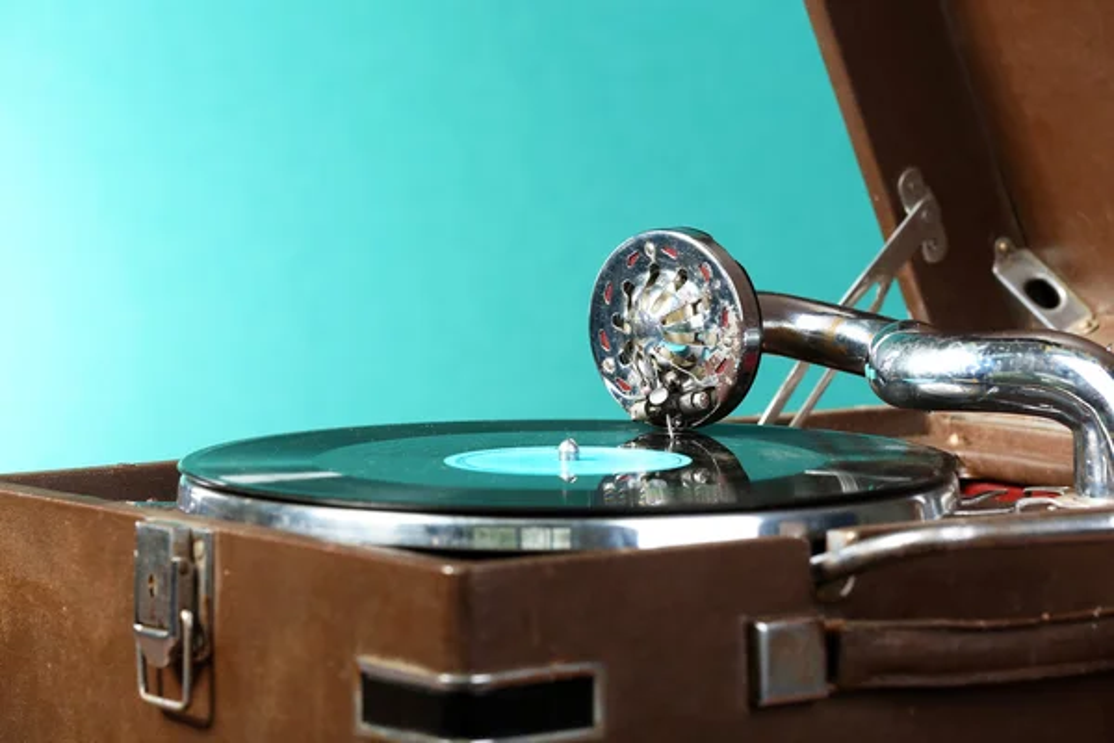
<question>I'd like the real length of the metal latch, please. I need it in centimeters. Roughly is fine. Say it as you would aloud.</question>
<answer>five centimetres</answer>
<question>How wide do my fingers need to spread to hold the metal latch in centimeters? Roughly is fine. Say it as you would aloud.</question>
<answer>two centimetres</answer>
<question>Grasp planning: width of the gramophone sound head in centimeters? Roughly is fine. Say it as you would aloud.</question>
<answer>six centimetres</answer>
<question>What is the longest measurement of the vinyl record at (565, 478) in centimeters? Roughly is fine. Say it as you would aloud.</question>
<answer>twenty-four centimetres</answer>
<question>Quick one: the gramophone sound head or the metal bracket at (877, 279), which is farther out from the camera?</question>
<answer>the metal bracket</answer>
